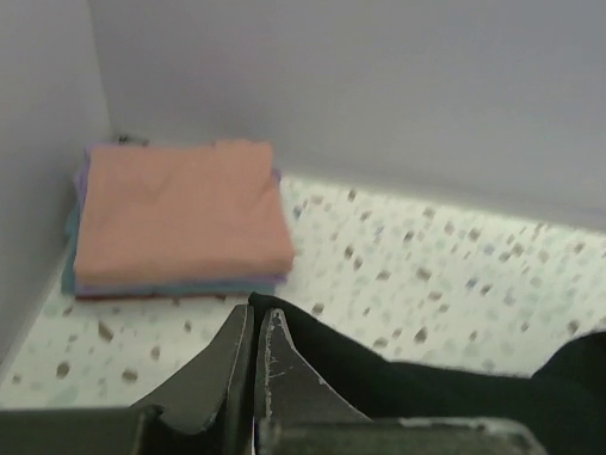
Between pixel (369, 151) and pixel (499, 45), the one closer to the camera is pixel (499, 45).
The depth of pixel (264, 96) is 0.704 meters.
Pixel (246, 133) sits 0.759 meters from the camera.
